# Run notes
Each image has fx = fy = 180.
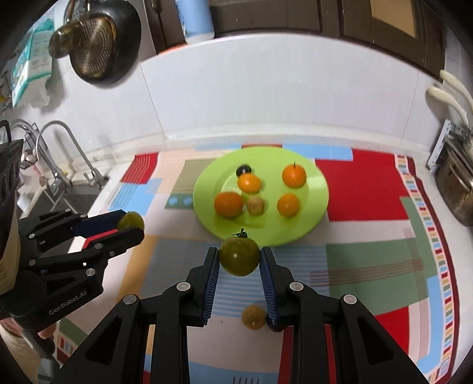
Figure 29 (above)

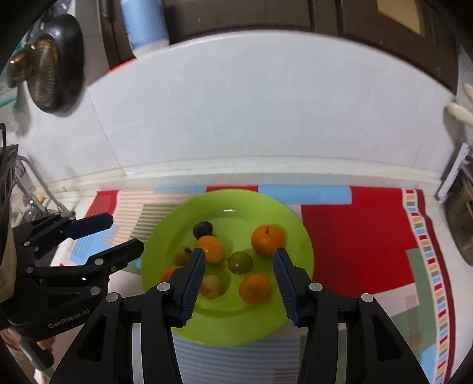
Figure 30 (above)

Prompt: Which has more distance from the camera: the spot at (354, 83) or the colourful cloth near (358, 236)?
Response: The colourful cloth near (358, 236).

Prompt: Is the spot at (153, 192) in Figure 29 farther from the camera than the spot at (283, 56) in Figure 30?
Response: Yes.

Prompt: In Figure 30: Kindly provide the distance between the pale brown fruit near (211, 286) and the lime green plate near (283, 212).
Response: 13.4 centimeters.

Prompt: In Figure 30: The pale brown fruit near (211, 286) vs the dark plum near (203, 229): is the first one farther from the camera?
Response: No.

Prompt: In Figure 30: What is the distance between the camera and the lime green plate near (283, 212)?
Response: 24.2 centimeters.

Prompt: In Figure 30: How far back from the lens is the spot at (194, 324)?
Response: 15.6 centimeters.

